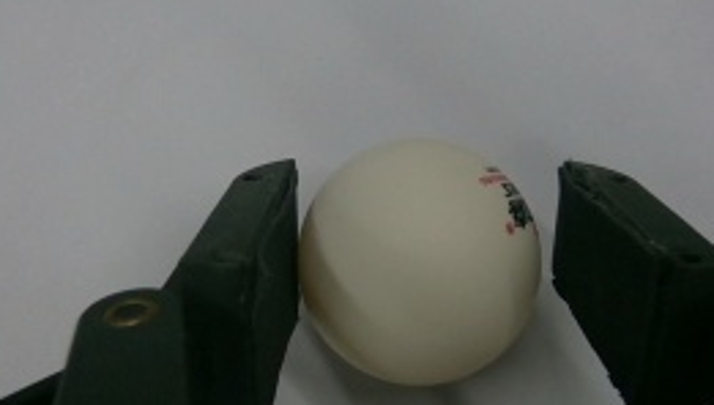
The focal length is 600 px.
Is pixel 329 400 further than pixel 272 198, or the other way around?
pixel 329 400

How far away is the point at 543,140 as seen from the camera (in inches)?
4.99

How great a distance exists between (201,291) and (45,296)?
0.064 m

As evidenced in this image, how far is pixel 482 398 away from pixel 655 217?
0.050 m

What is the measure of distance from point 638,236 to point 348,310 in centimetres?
3.9

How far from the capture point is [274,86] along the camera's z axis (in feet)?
0.429

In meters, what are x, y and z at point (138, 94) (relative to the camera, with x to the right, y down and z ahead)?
(-0.048, -0.024, 0.130)

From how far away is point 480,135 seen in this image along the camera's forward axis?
127 millimetres

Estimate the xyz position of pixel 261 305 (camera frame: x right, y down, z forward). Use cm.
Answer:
(-1.2, 1.2, 7.4)

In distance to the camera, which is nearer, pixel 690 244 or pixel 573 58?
pixel 690 244

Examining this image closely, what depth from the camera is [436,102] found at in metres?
0.129

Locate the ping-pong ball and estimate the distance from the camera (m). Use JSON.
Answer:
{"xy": [419, 261], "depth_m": 0.079}

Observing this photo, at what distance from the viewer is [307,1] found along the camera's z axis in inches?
5.42

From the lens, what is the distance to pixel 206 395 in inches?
2.85

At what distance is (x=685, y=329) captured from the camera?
0.227 feet

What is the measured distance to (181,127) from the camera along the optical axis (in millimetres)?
128

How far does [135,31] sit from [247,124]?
3.6cm
